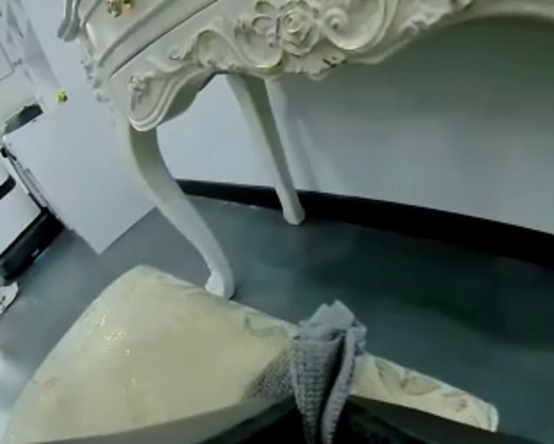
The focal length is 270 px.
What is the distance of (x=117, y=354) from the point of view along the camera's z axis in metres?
0.168

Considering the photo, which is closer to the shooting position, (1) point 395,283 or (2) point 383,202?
(1) point 395,283

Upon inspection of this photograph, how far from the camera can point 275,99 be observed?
768 mm

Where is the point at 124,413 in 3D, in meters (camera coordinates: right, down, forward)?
(-0.096, 0.109, 0.128)

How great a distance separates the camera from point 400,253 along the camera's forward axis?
682 mm

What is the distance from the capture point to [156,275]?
0.239 m

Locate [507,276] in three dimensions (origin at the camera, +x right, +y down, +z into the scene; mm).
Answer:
(553, 118, 493)

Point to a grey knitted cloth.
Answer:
(324,359)

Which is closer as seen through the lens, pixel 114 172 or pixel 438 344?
pixel 438 344

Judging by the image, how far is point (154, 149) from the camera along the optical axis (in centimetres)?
53.5

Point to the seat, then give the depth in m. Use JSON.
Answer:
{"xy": [142, 345], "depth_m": 0.167}

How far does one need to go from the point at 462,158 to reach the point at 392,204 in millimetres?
239

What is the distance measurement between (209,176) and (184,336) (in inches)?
46.82

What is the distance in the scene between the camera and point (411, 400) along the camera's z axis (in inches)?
3.70

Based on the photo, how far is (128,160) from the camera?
1.704 feet

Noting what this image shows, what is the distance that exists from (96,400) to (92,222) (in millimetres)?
1515

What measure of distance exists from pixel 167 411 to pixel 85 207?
156.2 cm

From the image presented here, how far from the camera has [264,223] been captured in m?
1.041
